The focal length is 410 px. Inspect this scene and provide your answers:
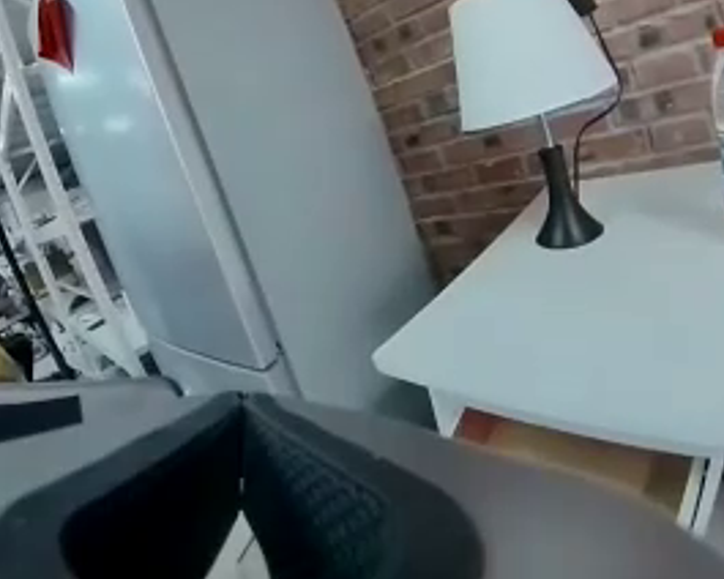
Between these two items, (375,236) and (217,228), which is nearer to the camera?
(217,228)

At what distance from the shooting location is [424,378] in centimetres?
44.0

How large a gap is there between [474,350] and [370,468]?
39.2 centimetres

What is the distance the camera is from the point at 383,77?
91.2cm

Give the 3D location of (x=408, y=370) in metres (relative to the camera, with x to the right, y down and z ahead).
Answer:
(0.050, 0.086, 0.459)

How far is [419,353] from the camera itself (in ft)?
1.575

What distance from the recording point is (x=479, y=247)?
1.015 metres

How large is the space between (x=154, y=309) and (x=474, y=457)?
878mm

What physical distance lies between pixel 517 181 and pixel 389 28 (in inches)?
17.63

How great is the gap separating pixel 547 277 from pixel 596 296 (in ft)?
0.273

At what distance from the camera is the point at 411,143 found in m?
0.969

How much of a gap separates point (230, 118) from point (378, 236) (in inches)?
16.58

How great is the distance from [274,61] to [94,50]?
0.326 m

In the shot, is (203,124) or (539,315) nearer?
(539,315)

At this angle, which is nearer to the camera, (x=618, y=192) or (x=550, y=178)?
(x=550, y=178)

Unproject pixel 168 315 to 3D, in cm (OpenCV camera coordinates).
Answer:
(-39.3, 6.7, 79.2)

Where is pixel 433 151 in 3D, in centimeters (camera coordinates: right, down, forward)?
(17.7, -31.7, 95.1)

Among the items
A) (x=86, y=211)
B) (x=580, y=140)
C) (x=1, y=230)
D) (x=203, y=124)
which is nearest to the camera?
(x=203, y=124)

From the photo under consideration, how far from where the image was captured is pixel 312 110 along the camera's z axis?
73.2cm

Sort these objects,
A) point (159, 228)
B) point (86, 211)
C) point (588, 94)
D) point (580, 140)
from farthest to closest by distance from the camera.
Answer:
point (86, 211), point (580, 140), point (159, 228), point (588, 94)

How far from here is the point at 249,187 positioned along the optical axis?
2.033 feet

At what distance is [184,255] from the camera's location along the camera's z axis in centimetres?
63.1

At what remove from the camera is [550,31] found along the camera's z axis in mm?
421
